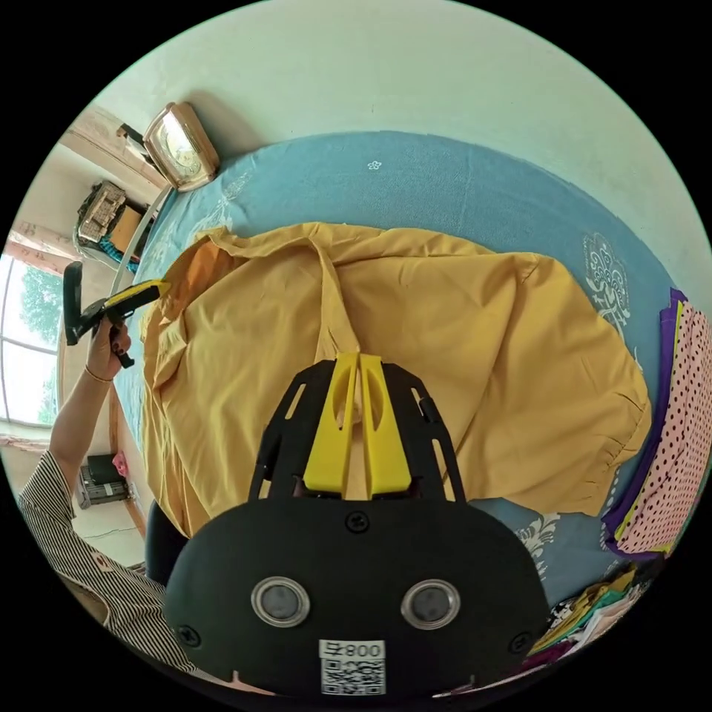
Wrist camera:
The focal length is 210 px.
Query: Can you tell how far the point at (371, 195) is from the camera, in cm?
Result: Roughly 22.7 centimetres.
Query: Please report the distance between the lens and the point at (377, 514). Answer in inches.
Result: It's about 1.8 inches away.
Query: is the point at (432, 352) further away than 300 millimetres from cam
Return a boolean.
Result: False
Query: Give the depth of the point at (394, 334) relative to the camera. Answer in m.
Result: It's about 0.198 metres away.
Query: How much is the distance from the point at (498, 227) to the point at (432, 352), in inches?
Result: Approximately 6.9 inches.
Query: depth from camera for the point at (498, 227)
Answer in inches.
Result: 7.1 inches, roughly.
